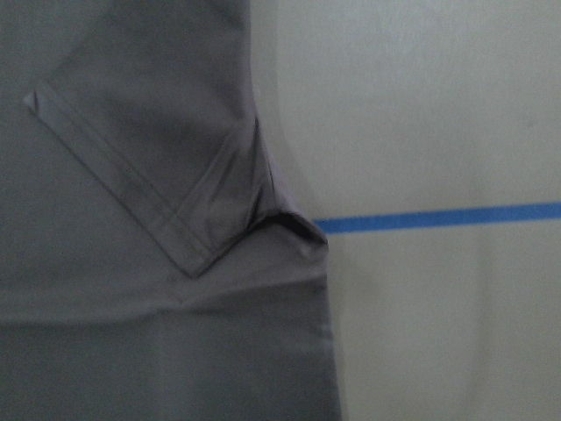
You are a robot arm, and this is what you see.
What's the distance to the point at (193, 67) from the camera position? 10.3 in
Depth reading at the point at (280, 78)? 10.1 in
How far back from the lens is the point at (351, 267)? 9.8 in
the depth at the point at (423, 120)? 9.6 in
Estimate depth: the point at (47, 63). 11.0 in
Under 5.2 in from the camera, the point at (344, 103)? True or false? false
How far do you reckon the point at (193, 67) is from the point at (344, 103)? 3.9 in
